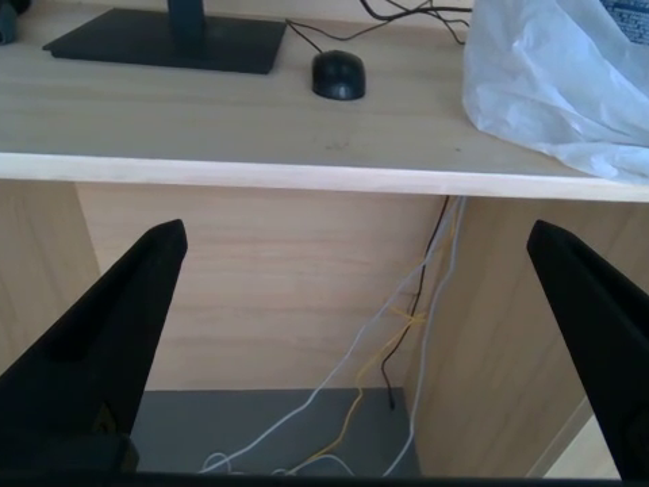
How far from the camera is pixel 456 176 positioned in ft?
0.99

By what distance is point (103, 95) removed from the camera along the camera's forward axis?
1.202ft

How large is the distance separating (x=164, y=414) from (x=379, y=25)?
39.01 inches

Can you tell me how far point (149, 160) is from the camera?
0.915ft

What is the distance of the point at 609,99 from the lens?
311 mm

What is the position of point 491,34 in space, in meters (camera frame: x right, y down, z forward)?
(0.139, -0.176, 0.370)

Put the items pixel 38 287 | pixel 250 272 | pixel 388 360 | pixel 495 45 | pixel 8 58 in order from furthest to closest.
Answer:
1. pixel 388 360
2. pixel 250 272
3. pixel 38 287
4. pixel 8 58
5. pixel 495 45

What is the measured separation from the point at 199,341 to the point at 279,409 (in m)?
0.28

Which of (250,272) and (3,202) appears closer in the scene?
(3,202)

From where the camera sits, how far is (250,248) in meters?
0.89

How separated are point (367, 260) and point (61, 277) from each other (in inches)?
22.58

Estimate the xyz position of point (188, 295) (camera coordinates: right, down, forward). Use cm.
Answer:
(-30.3, 11.6, 95.0)

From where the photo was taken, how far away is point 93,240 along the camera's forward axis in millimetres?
845

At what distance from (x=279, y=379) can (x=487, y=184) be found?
3.155 feet

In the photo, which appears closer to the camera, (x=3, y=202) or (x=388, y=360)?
(x=3, y=202)

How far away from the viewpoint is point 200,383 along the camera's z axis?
1.14m

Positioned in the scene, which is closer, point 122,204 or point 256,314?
point 122,204

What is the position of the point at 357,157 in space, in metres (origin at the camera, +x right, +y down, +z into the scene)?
(0.021, -0.060, 0.309)

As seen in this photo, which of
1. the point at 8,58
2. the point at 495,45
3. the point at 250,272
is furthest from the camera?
the point at 250,272

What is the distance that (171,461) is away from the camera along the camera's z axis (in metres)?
1.01

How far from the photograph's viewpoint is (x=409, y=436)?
3.617ft

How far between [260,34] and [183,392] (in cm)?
91.6

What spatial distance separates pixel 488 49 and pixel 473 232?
0.48 m
